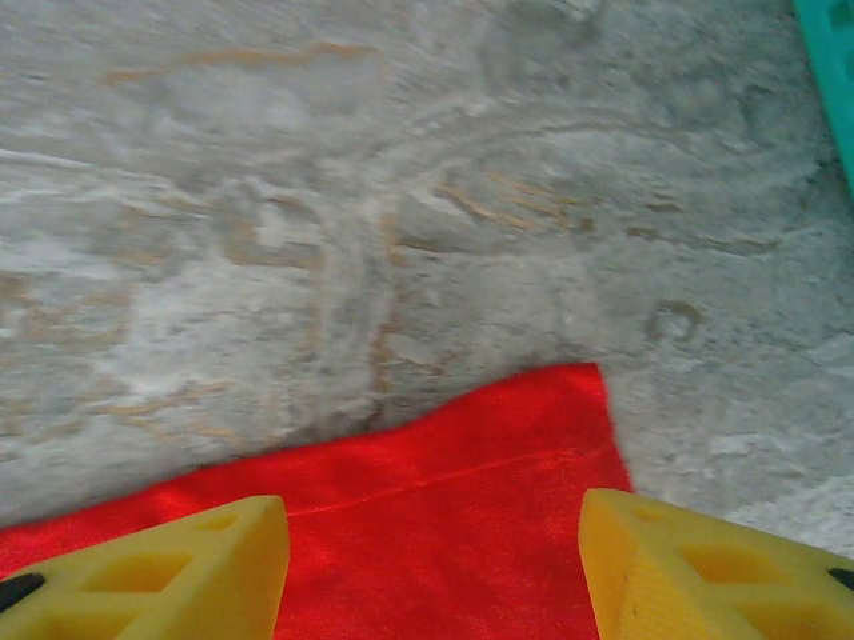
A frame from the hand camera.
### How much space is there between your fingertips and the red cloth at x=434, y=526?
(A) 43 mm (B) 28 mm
A

